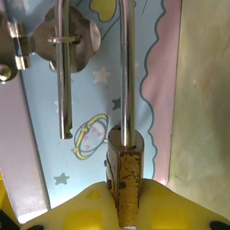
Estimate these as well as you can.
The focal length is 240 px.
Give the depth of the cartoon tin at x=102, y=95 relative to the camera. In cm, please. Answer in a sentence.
The z-distance from the camera to the cartoon tin at x=102, y=95 is 9.1 centimetres.

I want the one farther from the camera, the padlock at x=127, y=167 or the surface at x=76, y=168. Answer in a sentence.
Of the padlock at x=127, y=167 and the surface at x=76, y=168, the camera is farther from the surface at x=76, y=168.

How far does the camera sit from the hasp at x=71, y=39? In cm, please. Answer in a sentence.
The z-distance from the camera to the hasp at x=71, y=39 is 7.3 centimetres.

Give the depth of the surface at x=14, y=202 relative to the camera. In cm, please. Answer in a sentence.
The camera is separated from the surface at x=14, y=202 by 10.7 centimetres.

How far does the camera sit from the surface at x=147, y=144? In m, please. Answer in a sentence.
Seen from the camera, the surface at x=147, y=144 lies at a depth of 0.111 metres.

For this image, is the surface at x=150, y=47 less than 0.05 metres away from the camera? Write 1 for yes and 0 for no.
0

